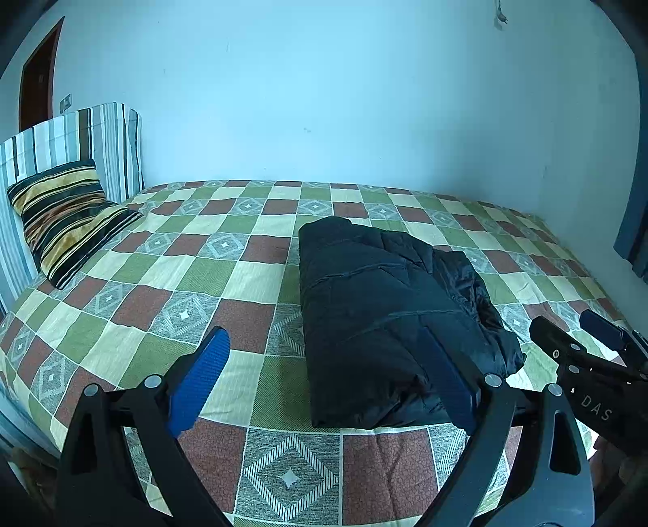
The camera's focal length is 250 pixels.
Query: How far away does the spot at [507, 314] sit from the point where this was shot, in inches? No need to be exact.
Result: 15
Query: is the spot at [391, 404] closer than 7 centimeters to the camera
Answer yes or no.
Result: no
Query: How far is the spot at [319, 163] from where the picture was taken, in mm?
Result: 870
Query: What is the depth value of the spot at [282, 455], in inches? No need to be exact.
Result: 8
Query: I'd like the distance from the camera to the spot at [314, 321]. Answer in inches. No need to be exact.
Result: 11
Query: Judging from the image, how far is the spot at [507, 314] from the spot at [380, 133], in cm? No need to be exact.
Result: 73
